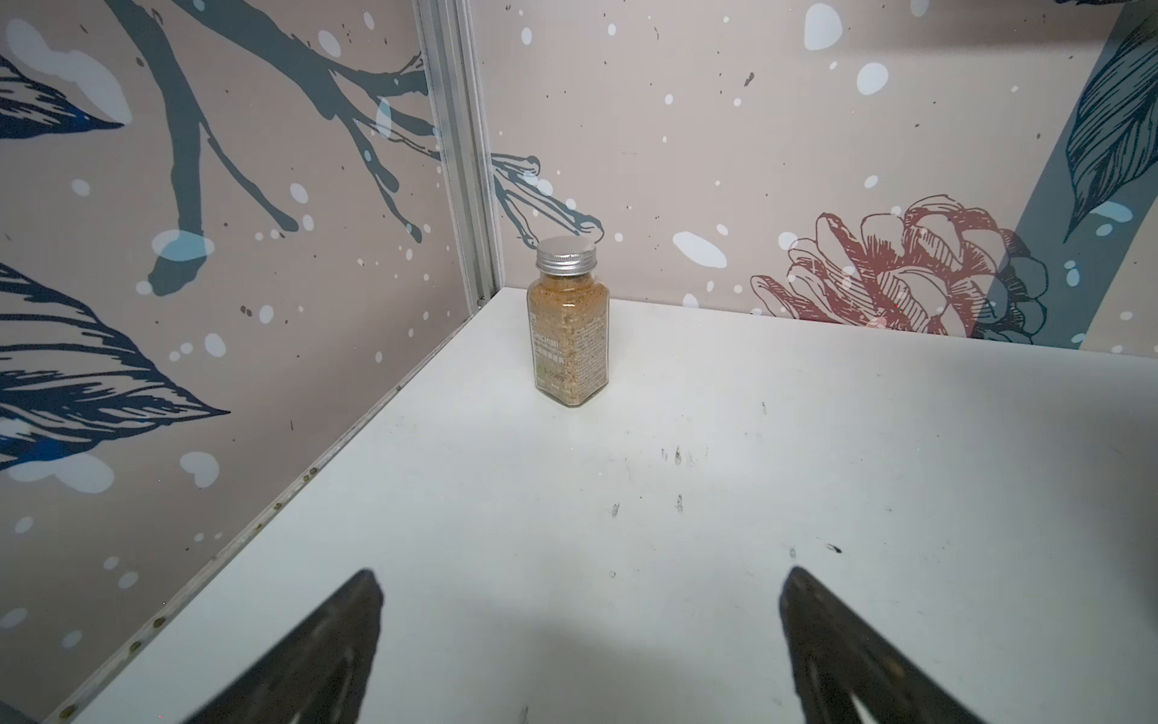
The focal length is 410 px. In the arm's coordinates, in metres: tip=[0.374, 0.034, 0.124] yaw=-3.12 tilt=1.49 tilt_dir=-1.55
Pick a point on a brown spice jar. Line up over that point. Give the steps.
Brown spice jar: pixel (570, 333)
Going straight down, the gripper lands: below the picture
Offset right in the picture ~ -0.002 m
Offset up in the picture ~ 0.201 m
Picture right, in the arm's axes = (cos(yaw), sin(yaw)) = (cos(-3.12), sin(-3.12)) = (-1.000, -0.022)
Picture up, in the arm's axes = (-sin(yaw), cos(yaw)) = (0.022, -1.000)
Move = offset right * picture right + offset up * picture up = -0.002 * (-1.000, -0.022) + 0.201 * (0.022, -1.000) = (0.006, -0.201) m
Target = tip + move = (0.374, 0.034) + (0.006, -0.201) = (0.380, -0.167) m
Length of the move = sqrt(0.006**2 + (-0.201)**2) = 0.201 m
Lined up before moving (within 0.02 m)? 0.201 >= 0.02, so no
